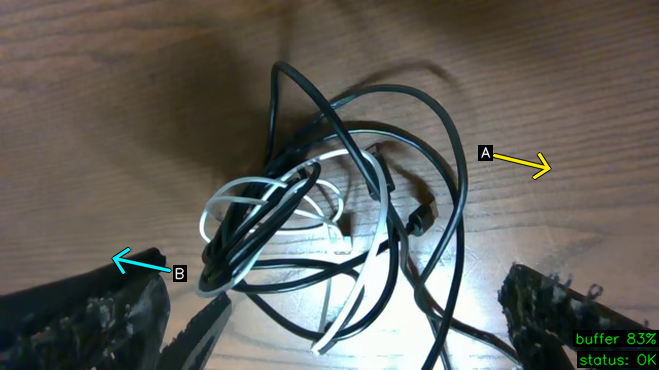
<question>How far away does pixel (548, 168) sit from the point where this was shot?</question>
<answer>20.0 cm</answer>
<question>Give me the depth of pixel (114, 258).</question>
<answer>28.9 cm</answer>
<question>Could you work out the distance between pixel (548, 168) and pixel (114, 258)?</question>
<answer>33.9 cm</answer>
